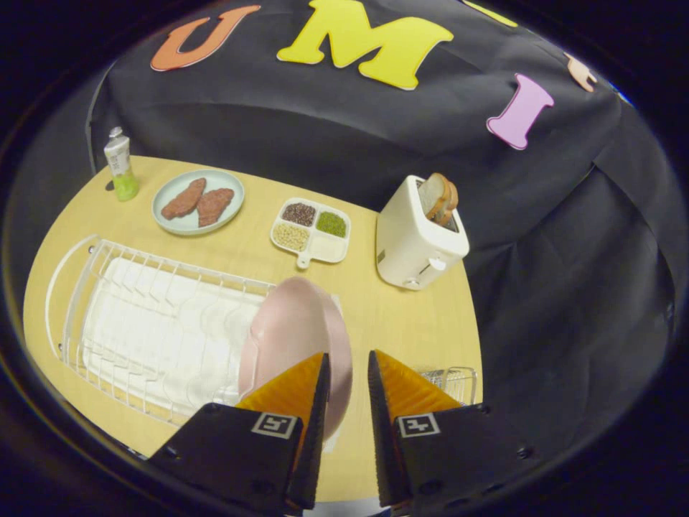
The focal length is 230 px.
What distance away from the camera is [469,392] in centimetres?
37.3

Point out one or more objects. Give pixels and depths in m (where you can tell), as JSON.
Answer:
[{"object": "pink plate", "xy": [287, 337]}, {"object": "white toaster", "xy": [416, 236], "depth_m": 0.377}, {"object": "small wire basket", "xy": [456, 380]}, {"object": "light round dish", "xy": [198, 203], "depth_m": 0.433}, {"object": "small tube-like bottle", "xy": [120, 168]}, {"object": "white wire dish rack", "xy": [136, 323]}]

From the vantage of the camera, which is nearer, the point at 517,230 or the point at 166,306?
the point at 166,306

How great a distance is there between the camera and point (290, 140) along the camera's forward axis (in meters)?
0.51

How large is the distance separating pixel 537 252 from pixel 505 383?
0.60 m

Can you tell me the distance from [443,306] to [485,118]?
58.2 centimetres

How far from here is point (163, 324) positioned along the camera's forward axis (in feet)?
0.86

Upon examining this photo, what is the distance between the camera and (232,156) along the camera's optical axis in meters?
0.54

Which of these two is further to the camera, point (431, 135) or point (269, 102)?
point (431, 135)

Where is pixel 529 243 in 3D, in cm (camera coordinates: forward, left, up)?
(69.5, -72.8, 7.7)

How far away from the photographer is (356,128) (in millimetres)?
488

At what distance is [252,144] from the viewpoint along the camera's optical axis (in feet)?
1.69

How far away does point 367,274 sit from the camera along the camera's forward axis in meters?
0.49

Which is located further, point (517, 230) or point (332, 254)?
point (517, 230)

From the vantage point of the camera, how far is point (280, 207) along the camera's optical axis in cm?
52.9

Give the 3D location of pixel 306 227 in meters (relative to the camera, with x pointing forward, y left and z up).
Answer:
(0.500, 0.084, 0.079)

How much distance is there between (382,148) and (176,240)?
0.54m

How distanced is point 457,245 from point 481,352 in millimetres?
712
